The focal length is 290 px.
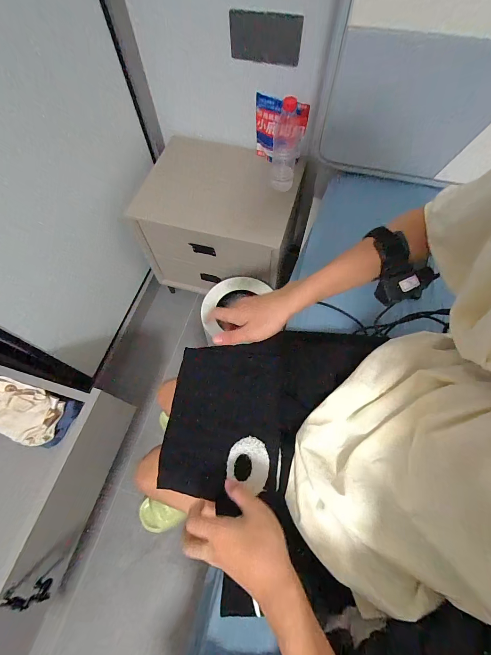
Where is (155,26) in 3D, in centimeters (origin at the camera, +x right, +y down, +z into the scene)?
(-21.2, -71.0, 69.4)

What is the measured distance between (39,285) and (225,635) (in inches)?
38.99

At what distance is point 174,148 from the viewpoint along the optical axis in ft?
3.36

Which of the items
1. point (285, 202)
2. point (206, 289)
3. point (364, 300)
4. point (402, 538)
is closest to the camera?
point (402, 538)

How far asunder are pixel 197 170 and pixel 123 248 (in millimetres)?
380

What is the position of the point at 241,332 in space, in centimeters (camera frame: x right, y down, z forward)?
(-0.6, 0.7, 42.0)

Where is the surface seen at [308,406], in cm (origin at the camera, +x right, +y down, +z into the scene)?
(11.3, 14.1, 52.5)

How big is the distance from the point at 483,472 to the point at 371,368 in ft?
0.56

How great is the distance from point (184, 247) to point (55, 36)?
0.56 m

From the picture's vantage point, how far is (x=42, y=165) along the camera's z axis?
0.91 metres

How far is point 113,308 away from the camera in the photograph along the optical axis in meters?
1.08

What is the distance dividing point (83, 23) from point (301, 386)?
938 millimetres

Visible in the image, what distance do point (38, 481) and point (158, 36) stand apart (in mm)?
1129

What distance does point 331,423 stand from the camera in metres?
0.41

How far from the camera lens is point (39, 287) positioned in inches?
36.81

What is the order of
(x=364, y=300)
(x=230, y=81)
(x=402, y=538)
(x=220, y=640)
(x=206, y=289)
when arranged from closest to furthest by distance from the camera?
(x=402, y=538)
(x=220, y=640)
(x=364, y=300)
(x=230, y=81)
(x=206, y=289)

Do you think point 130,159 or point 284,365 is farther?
point 130,159

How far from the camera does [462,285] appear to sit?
31.8 centimetres

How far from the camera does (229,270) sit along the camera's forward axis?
1.00 m

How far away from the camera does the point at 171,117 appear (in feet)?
3.18

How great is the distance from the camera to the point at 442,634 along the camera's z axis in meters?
0.34

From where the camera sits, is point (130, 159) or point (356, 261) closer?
point (356, 261)

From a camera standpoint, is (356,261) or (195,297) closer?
(356,261)
